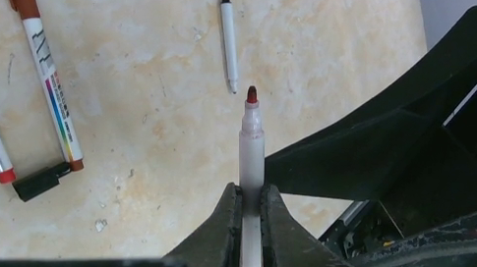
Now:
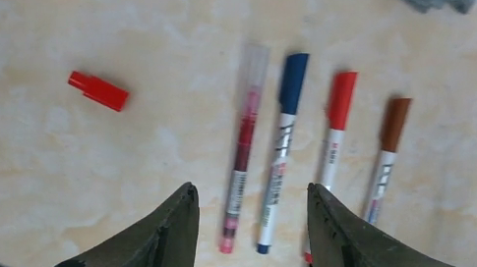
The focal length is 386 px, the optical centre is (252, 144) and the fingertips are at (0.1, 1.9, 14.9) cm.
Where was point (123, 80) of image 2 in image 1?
out of view
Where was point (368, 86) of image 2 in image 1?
out of view
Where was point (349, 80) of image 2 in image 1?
out of view
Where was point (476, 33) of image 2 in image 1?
out of view
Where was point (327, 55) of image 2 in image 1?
out of view
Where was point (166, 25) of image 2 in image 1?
out of view
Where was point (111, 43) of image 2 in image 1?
out of view
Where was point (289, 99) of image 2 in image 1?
out of view
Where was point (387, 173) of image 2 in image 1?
[41, 44]
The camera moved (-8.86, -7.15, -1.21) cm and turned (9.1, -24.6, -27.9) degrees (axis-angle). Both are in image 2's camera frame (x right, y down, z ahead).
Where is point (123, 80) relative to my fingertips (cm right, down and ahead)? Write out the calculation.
Same point in image 1: out of view, so can't triangulate
Depth by eye ≈ 23.6 cm
Right of the camera = (x - centre x) × depth / focal length = (123 - 252) × 23.6 / 386 = -7.9 cm
Down from the camera = (y - centre y) × depth / focal length = (80 - 144) × 23.6 / 386 = -3.9 cm
From the fingertips = (right, down, depth) - fingertips = (-7.9, -3.9, 23.6) - (0.1, 1.9, 14.9) = (-8.0, -5.8, 8.7) cm
Between the fingers? no
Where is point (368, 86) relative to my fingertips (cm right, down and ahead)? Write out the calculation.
Same point in image 1: out of view, so can't triangulate
Depth by eye ≈ 28.0 cm
Right of the camera = (x - centre x) × depth / focal length = (368 - 252) × 28.0 / 386 = 8.4 cm
Down from the camera = (y - centre y) × depth / focal length = (86 - 144) × 28.0 / 386 = -4.2 cm
From the fingertips = (right, down, depth) - fingertips = (8.4, -4.2, 28.0) - (0.1, 1.9, 14.9) = (8.3, -6.1, 13.1) cm
Between the fingers? no
